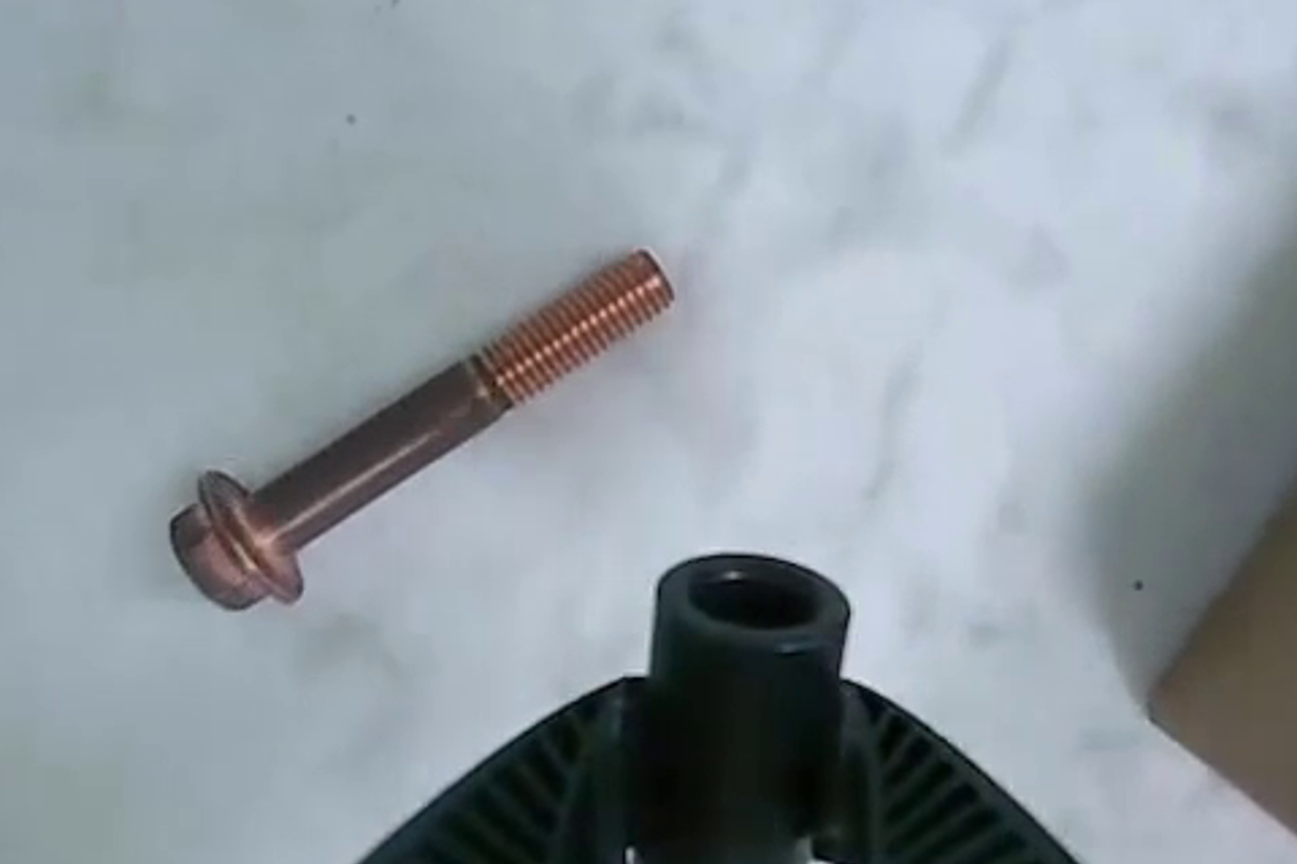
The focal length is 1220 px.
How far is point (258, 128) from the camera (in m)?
0.166
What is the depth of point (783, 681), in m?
0.118
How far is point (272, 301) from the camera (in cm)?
16.9
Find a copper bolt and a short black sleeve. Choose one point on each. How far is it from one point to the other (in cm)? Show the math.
Copper bolt: at (421, 429), depth ≈ 16.1 cm
Short black sleeve: at (745, 794), depth ≈ 12.3 cm
Offset in the image plane ≈ 5.9 cm
Depth offset = 16.1 − 12.3 = 3.8 cm
Straight-line distance = √(offset in the image plane² + depth offset²) = √(5.9² + 3.8²) = 7.0 cm
